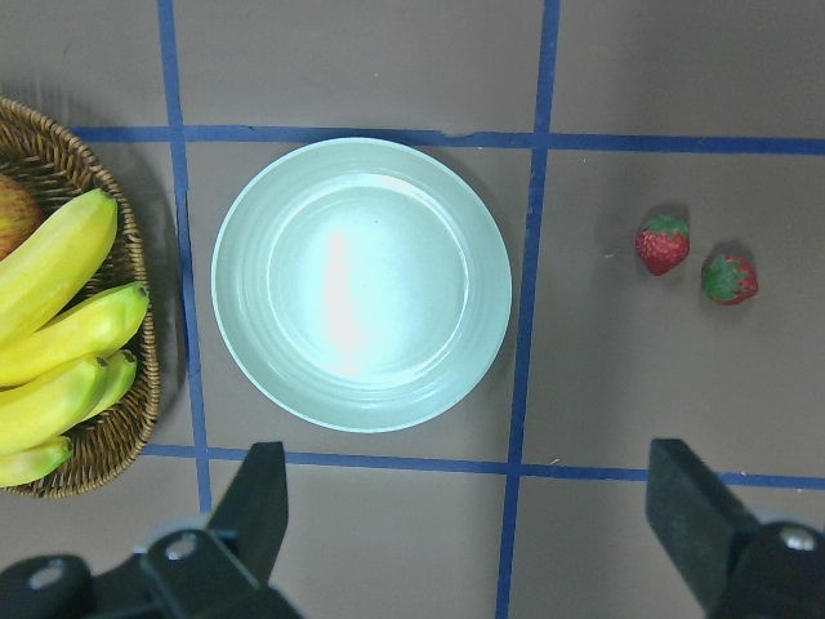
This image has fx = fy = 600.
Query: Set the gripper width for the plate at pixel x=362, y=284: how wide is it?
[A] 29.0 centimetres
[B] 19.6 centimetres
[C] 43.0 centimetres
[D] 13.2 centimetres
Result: B
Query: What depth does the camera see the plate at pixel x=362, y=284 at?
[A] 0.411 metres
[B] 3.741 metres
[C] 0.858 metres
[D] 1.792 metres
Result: A
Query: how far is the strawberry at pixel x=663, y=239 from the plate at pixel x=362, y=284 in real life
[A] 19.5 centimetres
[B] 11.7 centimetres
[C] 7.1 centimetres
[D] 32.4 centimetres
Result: A
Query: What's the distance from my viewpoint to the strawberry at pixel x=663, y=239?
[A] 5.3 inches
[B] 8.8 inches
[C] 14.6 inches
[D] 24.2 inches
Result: C
